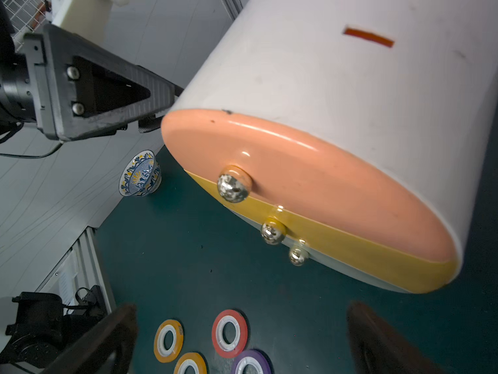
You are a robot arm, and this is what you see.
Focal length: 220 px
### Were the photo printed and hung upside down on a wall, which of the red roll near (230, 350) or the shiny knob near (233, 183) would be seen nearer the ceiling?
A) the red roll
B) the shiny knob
A

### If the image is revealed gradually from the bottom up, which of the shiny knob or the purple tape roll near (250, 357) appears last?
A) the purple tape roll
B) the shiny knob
B

